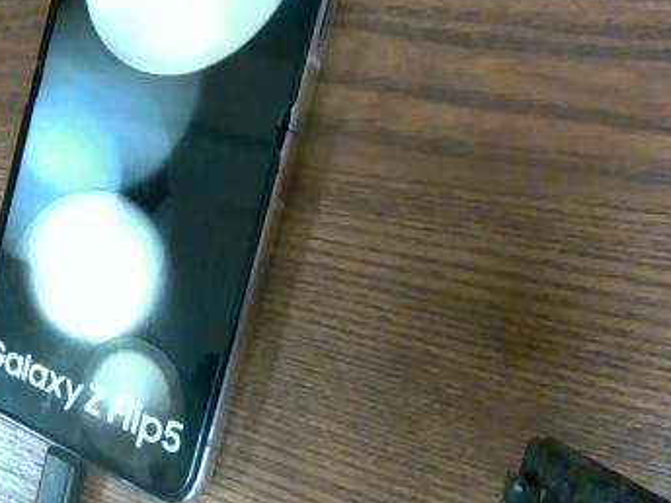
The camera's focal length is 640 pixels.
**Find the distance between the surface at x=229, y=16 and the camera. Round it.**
0.13 m

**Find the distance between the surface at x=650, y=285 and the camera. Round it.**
0.12 m

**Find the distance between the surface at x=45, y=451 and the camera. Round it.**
0.15 m

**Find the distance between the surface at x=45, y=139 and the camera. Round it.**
0.14 m

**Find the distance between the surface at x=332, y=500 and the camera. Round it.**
0.13 m

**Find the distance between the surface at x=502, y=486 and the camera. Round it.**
0.12 m

